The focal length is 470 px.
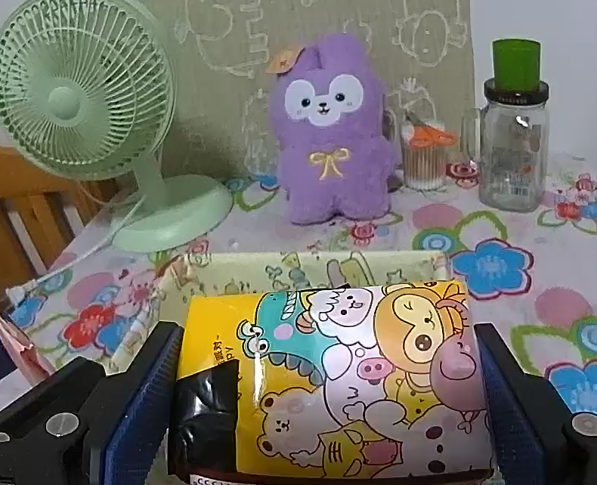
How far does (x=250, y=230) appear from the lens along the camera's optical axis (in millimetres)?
544

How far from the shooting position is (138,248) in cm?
54.5

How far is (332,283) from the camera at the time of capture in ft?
1.050

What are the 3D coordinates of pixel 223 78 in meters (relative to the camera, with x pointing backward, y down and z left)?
(-0.594, -0.220, 0.103)

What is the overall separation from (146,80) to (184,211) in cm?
19.5

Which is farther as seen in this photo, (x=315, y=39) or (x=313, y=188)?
(x=315, y=39)

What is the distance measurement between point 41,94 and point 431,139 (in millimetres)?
413

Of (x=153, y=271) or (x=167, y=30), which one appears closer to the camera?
(x=153, y=271)

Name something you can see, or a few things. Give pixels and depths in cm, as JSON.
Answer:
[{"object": "cartoon-print pack", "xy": [352, 384], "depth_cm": 9.7}]

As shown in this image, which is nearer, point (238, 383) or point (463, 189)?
point (238, 383)

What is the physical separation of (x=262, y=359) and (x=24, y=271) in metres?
0.945

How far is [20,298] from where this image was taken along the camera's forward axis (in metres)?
0.491

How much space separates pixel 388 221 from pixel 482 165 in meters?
0.123

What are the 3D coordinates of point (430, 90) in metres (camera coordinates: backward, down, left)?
(-0.555, -0.194, -0.168)

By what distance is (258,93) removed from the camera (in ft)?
1.966

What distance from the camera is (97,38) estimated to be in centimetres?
37.0

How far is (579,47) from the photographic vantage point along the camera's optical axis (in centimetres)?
48.0

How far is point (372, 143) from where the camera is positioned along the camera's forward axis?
0.497 m
